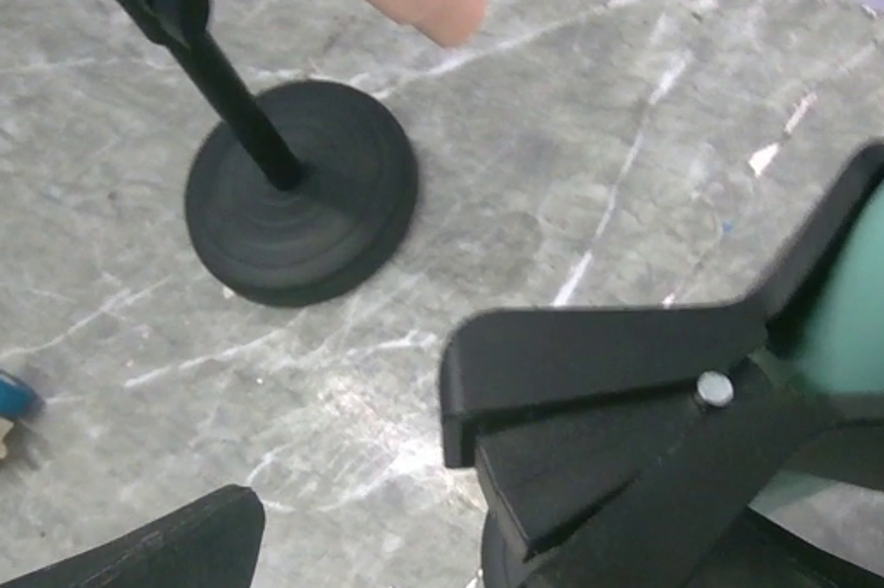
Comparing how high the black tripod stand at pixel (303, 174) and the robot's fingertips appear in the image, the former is higher.
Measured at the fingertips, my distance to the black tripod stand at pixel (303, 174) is 9.8 in.
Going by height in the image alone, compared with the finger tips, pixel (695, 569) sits lower.
